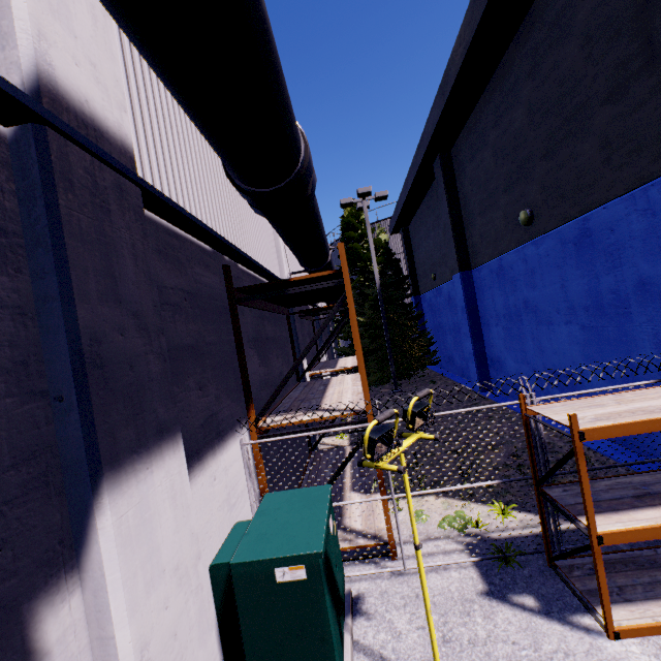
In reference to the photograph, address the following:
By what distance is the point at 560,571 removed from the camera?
4.22 metres

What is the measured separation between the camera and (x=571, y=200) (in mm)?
7312

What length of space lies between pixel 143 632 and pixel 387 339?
15.3 m

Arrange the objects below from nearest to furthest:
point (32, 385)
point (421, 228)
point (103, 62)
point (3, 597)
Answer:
1. point (3, 597)
2. point (32, 385)
3. point (103, 62)
4. point (421, 228)

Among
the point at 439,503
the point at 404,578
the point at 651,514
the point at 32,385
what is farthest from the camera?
the point at 439,503

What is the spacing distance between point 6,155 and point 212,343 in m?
2.70

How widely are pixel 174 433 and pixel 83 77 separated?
278 centimetres

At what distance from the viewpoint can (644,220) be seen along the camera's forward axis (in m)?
5.68

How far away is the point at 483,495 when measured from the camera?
20.4 feet

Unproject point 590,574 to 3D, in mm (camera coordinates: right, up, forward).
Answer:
(3141, -2953, 3996)

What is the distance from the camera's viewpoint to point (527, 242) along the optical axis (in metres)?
9.29

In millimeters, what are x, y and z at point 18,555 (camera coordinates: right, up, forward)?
(-1560, -1122, 1650)

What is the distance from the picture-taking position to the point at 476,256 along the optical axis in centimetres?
1284

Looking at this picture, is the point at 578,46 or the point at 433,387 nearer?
the point at 578,46

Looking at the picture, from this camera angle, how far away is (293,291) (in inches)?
200

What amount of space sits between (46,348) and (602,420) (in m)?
4.85

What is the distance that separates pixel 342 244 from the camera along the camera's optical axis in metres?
4.95

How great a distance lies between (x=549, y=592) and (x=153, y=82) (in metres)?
7.73

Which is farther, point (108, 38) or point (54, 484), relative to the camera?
point (108, 38)

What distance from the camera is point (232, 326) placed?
506 centimetres

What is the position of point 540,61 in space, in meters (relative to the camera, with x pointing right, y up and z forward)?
(4.79, 6.13, 7.54)

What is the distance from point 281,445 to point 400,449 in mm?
4384

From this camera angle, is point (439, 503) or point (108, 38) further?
point (439, 503)
